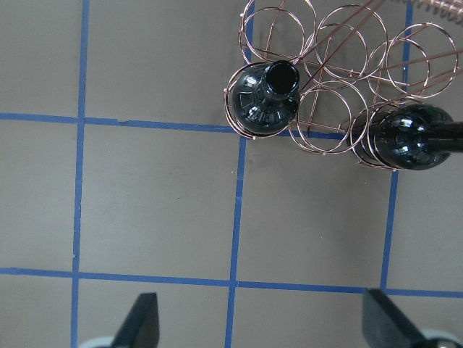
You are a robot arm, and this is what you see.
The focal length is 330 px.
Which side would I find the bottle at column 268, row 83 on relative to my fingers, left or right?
right
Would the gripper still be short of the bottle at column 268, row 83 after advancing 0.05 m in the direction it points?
yes
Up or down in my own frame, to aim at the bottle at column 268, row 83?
up
